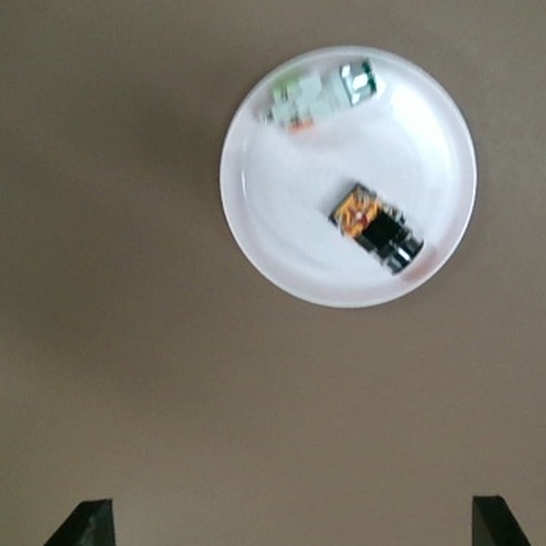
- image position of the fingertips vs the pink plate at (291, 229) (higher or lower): Lower.
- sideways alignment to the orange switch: Right by 4.5 centimeters.
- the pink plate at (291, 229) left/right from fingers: Left by 1.8 centimeters.
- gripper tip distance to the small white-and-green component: 30.2 centimeters.
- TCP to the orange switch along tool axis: 28.0 centimeters.
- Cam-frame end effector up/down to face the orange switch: Up.
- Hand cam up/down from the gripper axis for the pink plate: Up.
